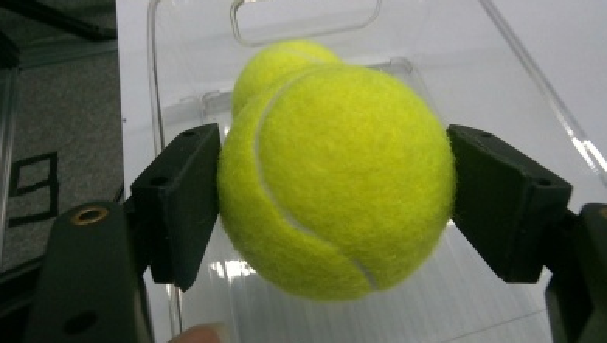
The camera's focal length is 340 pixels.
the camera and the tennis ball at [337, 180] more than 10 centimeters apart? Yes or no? No.
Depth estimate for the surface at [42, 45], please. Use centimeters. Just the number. 116
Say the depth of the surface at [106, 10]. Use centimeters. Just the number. 126
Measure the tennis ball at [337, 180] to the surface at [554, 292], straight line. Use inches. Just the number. 2
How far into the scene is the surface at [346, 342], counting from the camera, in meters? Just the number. 0.16
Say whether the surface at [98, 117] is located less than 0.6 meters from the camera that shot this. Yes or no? No.
